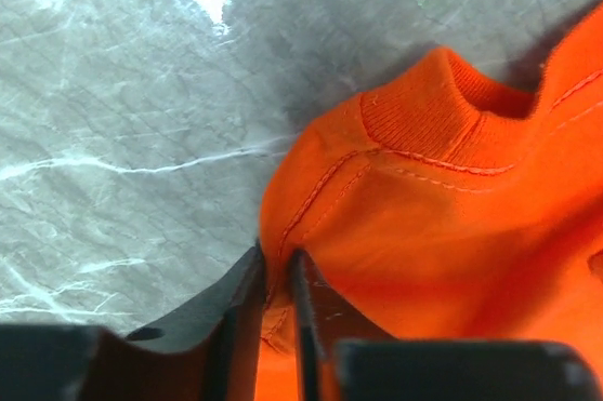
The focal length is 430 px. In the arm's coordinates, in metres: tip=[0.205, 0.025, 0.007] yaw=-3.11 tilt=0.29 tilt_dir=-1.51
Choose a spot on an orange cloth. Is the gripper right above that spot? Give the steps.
Orange cloth: at (468, 206)
Going straight down, the gripper lands at: (278, 257)
Gap right in the picture ≈ 0.056 m
Gap up in the picture ≈ 0.030 m
Picture right, in the arm's axes = (cos(yaw), sin(yaw)) = (cos(-3.11), sin(-3.11)) = (-1.000, -0.032)
Picture up, in the arm's axes = (-sin(yaw), cos(yaw)) = (0.032, -1.000)
Move = gap right × picture right + gap up × picture up = 0.056 × (-1.000, -0.032) + 0.030 × (0.032, -1.000) = (-0.055, -0.032) m
Goal = tip + move = (0.205, 0.025) + (-0.055, -0.032) = (0.150, -0.007) m
Distance to move = √((-0.055)² + (-0.032)²) = 0.064 m
Lined up (within 0.02 m)? 0.064 ≥ 0.02, so no
